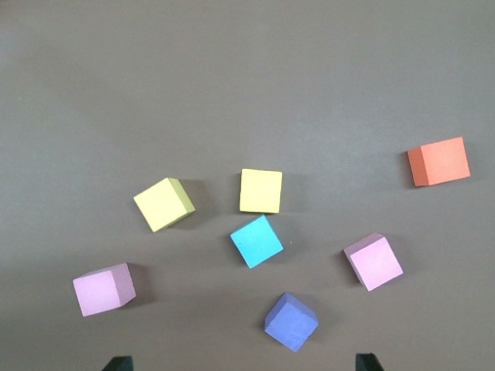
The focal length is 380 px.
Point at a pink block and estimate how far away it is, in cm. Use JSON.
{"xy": [371, 257], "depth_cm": 56.1}
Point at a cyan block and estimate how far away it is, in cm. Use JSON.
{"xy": [256, 240], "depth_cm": 56.1}
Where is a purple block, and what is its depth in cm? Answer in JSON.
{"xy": [291, 322], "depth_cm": 57.3}
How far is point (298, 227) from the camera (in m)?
0.62
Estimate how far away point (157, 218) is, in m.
0.56
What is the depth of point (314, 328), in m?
0.57
